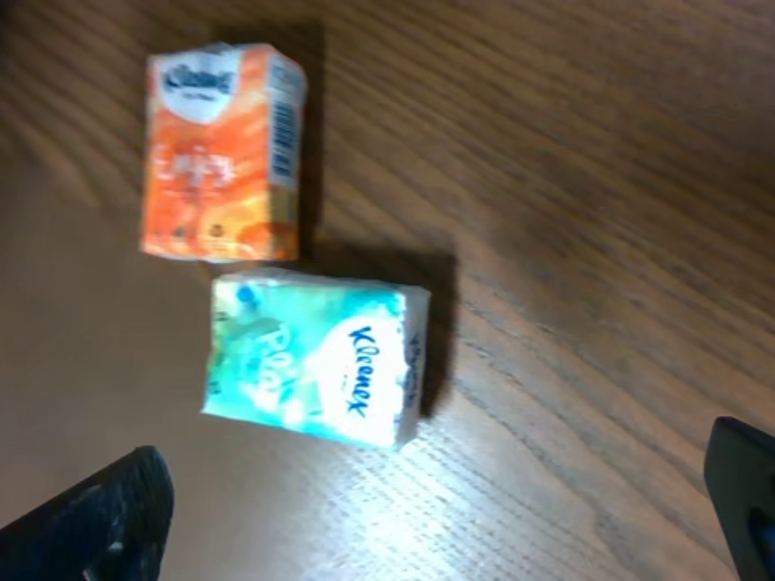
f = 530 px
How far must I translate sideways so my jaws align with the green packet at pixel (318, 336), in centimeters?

It's 3.3 cm left.

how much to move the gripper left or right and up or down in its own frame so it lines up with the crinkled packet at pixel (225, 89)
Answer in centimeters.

Move the gripper 7.0 cm left and 5.9 cm up.

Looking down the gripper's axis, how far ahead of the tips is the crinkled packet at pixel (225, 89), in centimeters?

Approx. 12.2 cm.

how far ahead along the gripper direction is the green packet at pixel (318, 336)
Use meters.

Still 0.072 m.

